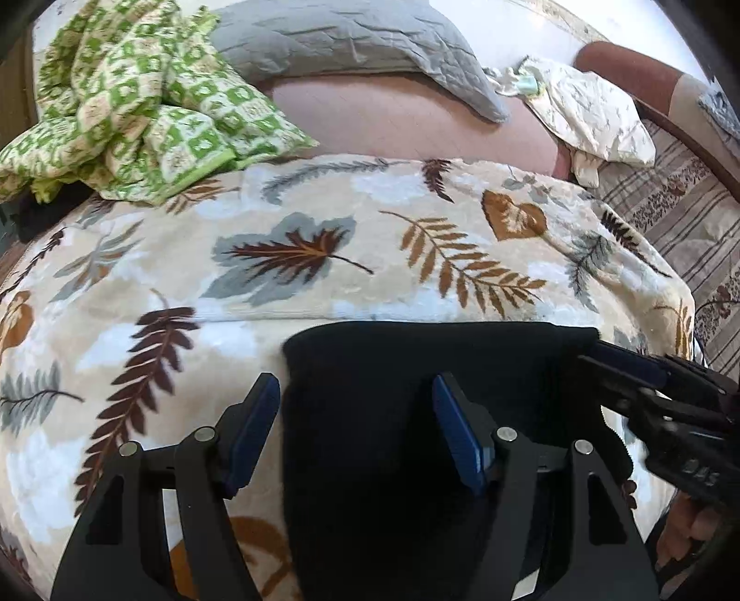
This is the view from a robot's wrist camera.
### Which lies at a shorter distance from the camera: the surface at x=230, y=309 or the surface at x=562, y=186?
The surface at x=230, y=309

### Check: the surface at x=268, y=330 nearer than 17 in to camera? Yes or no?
Yes

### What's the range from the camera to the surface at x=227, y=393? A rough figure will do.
7 in

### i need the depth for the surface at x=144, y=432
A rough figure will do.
5 in

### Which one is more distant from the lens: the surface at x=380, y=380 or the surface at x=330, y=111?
The surface at x=330, y=111

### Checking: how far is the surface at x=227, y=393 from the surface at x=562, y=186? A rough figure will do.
27 in

